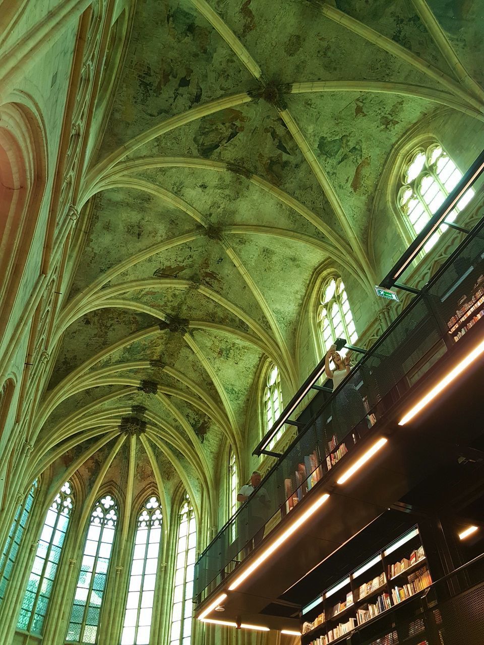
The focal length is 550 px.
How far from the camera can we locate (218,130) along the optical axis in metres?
15.3

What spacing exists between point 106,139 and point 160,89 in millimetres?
1899

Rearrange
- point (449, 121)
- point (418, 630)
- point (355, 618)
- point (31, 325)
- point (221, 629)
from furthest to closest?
point (221, 629)
point (449, 121)
point (31, 325)
point (355, 618)
point (418, 630)

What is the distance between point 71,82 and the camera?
28.7ft

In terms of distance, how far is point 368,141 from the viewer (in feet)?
48.9

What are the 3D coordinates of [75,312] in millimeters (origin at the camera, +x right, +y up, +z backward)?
(-4907, 304, -16312)

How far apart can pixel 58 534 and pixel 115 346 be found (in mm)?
8256

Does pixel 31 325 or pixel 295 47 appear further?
pixel 295 47

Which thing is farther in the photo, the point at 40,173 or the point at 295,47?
the point at 295,47

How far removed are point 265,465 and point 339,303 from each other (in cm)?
544

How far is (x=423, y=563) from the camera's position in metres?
7.48

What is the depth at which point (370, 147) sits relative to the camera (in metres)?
14.9

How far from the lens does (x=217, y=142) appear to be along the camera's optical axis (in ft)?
51.0

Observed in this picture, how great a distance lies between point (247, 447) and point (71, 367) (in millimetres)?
6768

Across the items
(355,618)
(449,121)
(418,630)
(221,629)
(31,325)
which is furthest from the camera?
(221,629)

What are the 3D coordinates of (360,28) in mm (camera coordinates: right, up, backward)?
(2741, 6809, -12844)

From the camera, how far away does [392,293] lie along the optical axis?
9.15 meters

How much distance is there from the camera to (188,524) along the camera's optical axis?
22766 mm

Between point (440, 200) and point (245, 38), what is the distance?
20.4ft

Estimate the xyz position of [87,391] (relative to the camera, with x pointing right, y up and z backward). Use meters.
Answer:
(-6.05, -2.70, -21.75)

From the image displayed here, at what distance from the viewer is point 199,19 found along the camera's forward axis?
13.3 meters

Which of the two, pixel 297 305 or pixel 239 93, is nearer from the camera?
pixel 239 93

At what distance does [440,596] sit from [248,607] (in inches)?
182
